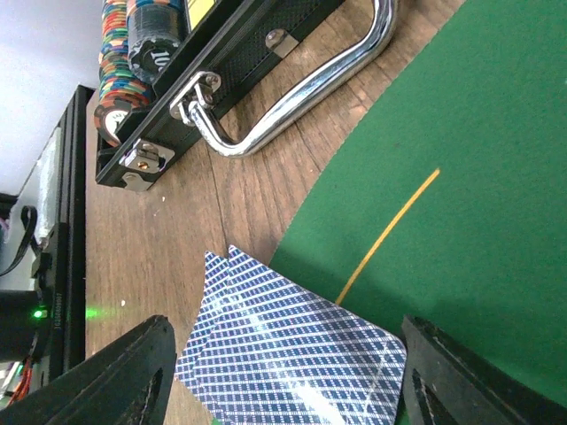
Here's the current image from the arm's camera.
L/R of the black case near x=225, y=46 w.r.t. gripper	left
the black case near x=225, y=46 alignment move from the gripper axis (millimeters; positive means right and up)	-28, 74
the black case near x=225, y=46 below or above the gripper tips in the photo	above
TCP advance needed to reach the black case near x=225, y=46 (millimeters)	100
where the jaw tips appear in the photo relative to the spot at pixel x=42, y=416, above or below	above
